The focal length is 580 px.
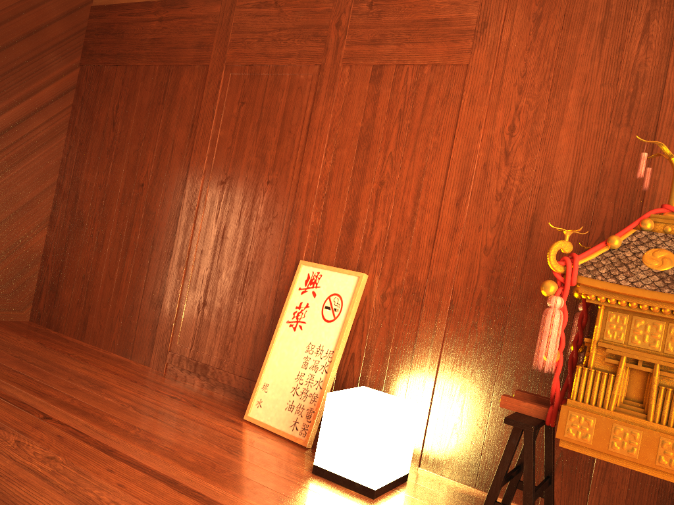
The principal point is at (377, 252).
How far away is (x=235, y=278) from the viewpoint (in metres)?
3.13

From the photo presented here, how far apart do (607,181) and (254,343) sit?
1.87 meters

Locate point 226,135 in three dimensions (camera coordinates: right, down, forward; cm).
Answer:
(-85, -66, 327)

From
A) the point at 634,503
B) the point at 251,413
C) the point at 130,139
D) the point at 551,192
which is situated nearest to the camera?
the point at 634,503

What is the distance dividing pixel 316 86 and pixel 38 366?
79.4 inches

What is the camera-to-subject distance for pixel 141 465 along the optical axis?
2.02 m

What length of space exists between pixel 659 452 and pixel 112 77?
376 centimetres

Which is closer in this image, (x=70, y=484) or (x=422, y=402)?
(x=70, y=484)

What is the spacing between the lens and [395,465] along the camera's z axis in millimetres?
2226

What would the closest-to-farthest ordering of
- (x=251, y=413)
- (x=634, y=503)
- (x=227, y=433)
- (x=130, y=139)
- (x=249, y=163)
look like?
(x=634, y=503), (x=227, y=433), (x=251, y=413), (x=249, y=163), (x=130, y=139)

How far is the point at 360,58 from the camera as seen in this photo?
287 centimetres

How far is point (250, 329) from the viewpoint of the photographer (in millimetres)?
3043

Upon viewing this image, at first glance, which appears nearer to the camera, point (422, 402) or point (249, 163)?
point (422, 402)

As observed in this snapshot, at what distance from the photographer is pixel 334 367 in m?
2.58

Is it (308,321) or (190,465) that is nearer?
(190,465)

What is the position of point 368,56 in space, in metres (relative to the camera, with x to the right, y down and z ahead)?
(-0.04, -0.96, 2.85)

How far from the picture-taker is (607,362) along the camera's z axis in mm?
1777

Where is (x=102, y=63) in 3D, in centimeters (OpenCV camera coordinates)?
(-183, -126, 388)

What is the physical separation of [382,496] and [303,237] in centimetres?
130

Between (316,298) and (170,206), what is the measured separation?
4.08ft

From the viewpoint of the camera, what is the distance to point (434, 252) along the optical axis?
2568 millimetres

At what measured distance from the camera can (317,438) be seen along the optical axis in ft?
8.78

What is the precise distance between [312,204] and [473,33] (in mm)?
1105
